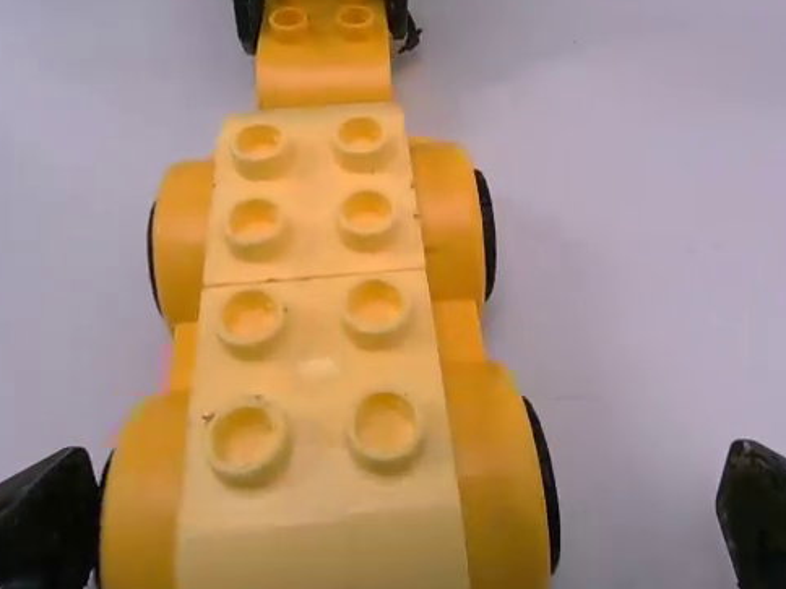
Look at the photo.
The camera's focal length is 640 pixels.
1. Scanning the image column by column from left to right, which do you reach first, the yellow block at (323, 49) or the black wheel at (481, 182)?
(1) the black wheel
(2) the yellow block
(2)
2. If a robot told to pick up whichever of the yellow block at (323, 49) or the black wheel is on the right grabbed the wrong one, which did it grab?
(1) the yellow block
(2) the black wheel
(1)
